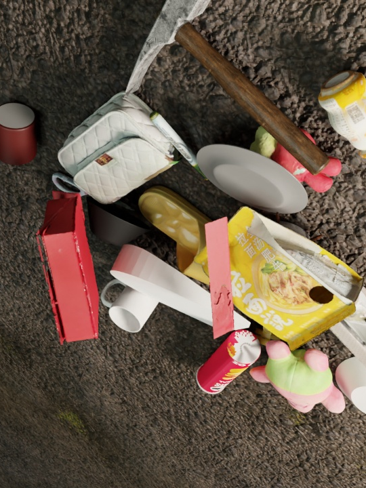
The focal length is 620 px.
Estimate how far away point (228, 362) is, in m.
1.22
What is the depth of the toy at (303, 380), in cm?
119.9
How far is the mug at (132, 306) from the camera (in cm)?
126.6
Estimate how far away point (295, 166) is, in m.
0.86
